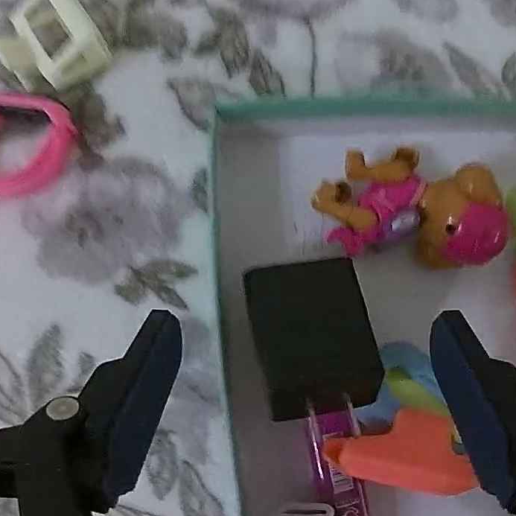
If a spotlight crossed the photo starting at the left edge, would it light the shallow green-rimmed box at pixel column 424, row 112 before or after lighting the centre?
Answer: after
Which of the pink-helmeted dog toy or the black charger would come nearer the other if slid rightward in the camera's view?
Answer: the black charger
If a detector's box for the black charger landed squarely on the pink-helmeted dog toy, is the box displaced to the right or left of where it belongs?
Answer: right
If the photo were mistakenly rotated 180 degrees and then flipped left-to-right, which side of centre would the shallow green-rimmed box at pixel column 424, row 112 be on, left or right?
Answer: right
